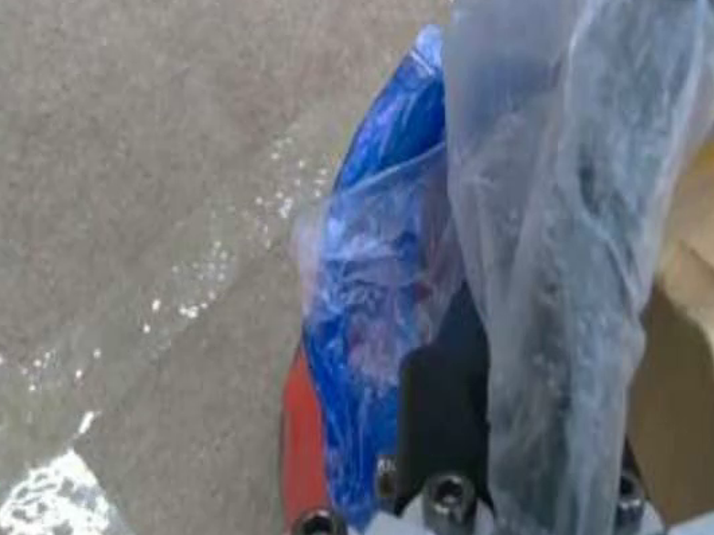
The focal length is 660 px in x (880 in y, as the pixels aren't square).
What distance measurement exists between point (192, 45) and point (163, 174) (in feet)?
0.25

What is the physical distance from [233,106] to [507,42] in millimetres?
371

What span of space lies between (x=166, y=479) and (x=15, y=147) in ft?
0.55

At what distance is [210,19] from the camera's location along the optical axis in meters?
0.47

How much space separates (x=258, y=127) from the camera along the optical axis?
462 millimetres

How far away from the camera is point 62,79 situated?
423 millimetres

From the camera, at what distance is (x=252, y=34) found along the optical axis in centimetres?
48.2

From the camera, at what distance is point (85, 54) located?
434 millimetres

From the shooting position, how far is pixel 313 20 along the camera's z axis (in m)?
0.51

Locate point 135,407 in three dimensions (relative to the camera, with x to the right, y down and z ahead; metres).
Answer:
(-0.125, 0.061, 0.384)

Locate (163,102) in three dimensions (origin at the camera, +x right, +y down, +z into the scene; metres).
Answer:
(-0.122, -0.078, 0.443)

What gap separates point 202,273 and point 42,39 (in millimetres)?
142

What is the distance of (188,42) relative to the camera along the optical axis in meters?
0.46

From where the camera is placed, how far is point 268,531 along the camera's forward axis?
1.275 feet

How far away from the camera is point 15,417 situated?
0.36m

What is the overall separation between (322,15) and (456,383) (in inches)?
16.73

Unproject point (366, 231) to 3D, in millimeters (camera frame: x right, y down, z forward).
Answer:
(3, -6, 161)
